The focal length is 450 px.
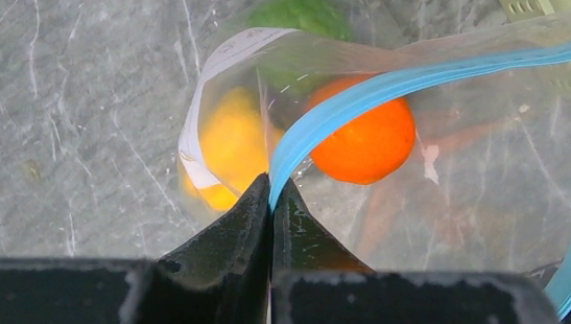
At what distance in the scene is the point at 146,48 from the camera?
36.1 centimetres

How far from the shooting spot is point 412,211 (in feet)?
1.237

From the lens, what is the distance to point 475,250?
0.381 metres

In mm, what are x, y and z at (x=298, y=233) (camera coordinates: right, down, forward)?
(3, 15, 95)

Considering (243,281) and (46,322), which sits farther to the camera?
(243,281)

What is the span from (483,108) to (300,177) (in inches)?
6.18

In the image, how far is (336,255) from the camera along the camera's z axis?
0.275ft

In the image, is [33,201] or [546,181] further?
[33,201]

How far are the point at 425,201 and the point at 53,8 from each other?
0.343 m

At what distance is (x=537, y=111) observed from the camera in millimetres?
347

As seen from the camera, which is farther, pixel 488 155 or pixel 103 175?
pixel 103 175

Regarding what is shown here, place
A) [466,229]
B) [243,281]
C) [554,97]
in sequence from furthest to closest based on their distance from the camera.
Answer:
[466,229] → [554,97] → [243,281]

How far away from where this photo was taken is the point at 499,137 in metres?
0.355

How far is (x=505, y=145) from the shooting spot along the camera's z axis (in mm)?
357

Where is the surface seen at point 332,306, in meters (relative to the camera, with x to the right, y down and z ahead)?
(0.003, 0.010, 0.033)

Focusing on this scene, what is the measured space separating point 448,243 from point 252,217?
1.039ft

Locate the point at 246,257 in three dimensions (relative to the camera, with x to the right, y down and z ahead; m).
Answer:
(-0.007, 0.017, 0.084)

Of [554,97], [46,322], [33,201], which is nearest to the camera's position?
[46,322]

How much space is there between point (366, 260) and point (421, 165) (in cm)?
9.5

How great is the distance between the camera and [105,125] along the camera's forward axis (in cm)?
38.1

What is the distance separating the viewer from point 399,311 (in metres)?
0.033

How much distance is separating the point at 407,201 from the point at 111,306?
1.185ft

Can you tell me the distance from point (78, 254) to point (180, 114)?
0.164 meters
